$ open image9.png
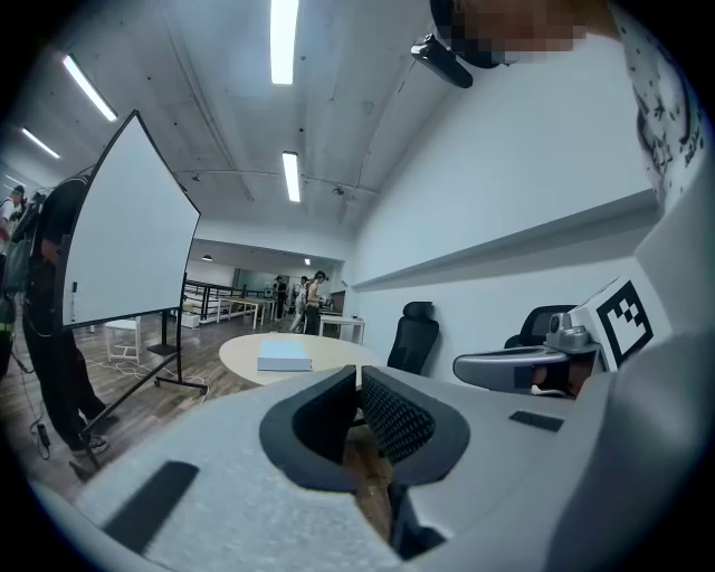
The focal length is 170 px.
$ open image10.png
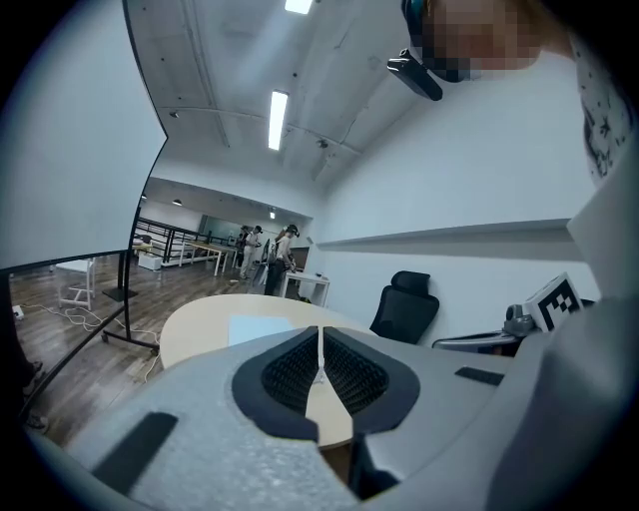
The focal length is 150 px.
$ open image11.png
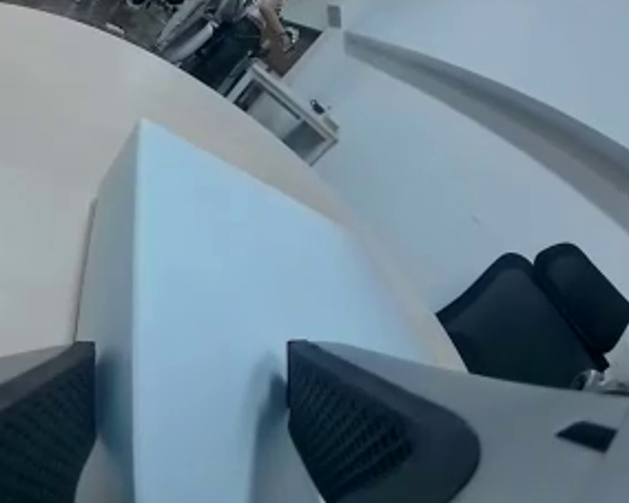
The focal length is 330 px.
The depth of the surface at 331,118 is 2.5 m.
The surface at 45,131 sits 0.2 m from the camera.
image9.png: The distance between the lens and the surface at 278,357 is 0.7 m.
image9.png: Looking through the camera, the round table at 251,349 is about 0.9 m away.
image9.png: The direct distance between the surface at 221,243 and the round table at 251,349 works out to 4.1 m.
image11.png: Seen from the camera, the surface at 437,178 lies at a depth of 1.6 m.
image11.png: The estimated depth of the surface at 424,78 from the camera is 1.9 m.
